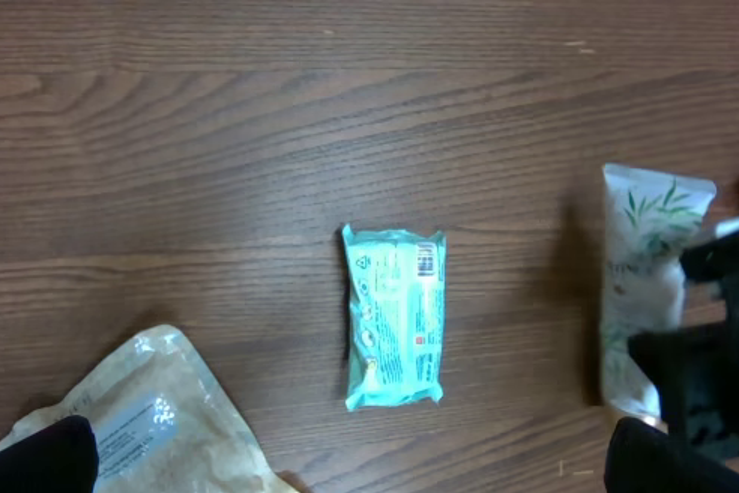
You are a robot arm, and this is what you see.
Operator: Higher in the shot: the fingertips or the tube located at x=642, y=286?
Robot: the tube located at x=642, y=286
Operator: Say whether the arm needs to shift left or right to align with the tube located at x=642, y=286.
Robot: right
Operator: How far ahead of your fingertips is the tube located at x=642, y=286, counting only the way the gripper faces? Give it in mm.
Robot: 231 millimeters
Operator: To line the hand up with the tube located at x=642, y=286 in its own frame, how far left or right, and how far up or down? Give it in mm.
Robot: right by 209 millimeters, then down by 87 millimeters
